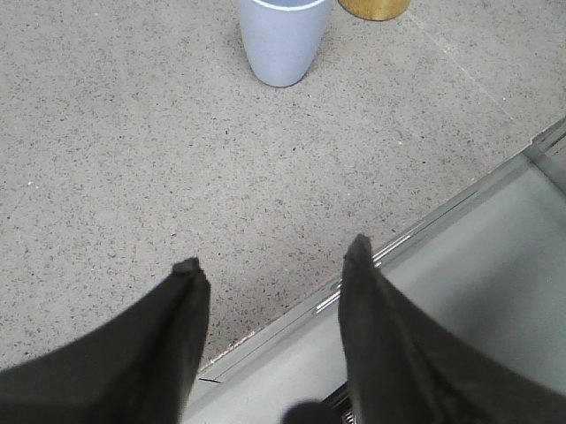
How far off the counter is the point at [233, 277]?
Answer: 0.000 m
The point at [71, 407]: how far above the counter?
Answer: 0.267 m
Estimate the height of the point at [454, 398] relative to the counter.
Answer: 0.261 m
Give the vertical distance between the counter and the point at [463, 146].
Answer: 0.000 m
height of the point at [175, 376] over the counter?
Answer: 0.234 m
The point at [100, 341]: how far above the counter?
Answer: 0.251 m
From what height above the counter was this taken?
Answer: 0.332 m
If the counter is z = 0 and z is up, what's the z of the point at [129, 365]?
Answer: 0.257 m
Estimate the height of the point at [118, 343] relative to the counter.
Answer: 0.251 m
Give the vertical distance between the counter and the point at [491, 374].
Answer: 0.258 m
